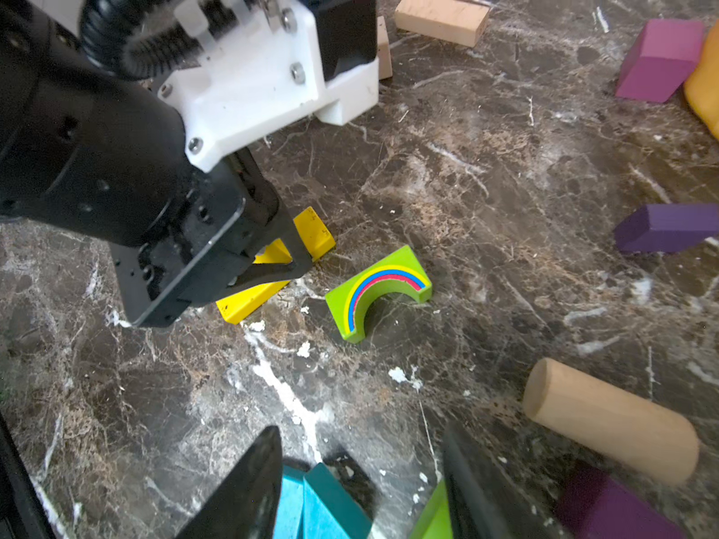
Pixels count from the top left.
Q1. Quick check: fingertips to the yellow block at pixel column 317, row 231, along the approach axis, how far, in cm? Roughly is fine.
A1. 13

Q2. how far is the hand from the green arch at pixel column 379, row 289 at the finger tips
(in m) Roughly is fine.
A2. 0.10

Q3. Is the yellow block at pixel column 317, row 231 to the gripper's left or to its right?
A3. left

